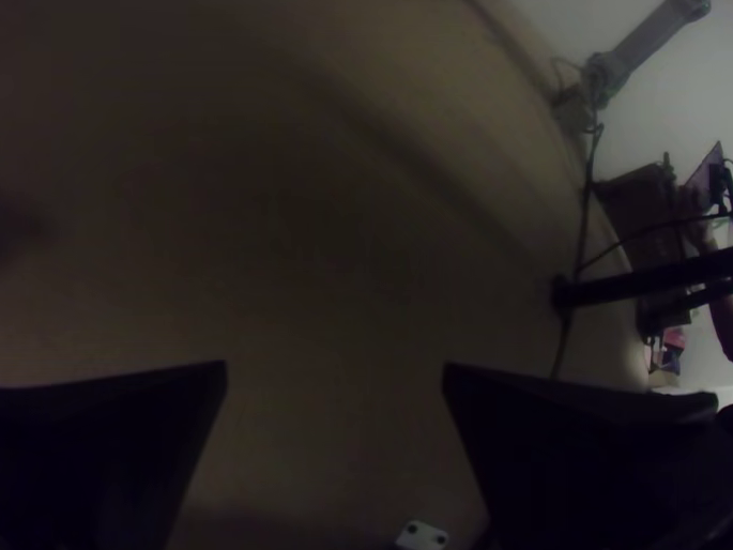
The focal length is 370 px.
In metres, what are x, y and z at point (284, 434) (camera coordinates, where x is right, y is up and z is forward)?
(-0.051, -0.103, 0.217)

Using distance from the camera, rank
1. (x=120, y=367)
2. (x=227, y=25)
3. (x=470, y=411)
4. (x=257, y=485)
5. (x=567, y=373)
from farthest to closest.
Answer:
(x=567, y=373), (x=227, y=25), (x=257, y=485), (x=120, y=367), (x=470, y=411)

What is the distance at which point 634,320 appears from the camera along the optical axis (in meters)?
0.54

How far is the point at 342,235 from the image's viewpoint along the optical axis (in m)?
0.27

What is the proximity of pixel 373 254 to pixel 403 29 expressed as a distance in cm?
29.4

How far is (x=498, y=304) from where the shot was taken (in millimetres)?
339

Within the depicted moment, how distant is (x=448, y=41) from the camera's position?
410 mm

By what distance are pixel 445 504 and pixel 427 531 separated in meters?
0.03

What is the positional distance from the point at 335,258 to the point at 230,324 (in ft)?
0.29

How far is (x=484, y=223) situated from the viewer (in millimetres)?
352

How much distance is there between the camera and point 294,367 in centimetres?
23.0

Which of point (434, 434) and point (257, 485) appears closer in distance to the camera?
point (257, 485)

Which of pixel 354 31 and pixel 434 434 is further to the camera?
pixel 354 31

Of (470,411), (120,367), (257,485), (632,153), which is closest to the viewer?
(470,411)

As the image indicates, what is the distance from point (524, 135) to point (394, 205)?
275mm

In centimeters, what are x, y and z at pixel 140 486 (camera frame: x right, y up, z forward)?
(-4.5, -4.4, 5.6)

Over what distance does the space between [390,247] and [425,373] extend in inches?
4.04

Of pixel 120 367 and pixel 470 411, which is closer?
pixel 470 411

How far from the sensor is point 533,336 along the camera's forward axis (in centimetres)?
36.1

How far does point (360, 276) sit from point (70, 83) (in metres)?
0.27

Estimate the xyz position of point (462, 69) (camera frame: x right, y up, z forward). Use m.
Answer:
(0.127, 0.260, 0.406)

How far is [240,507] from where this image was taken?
191 millimetres

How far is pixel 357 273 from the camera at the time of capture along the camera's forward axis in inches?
10.54
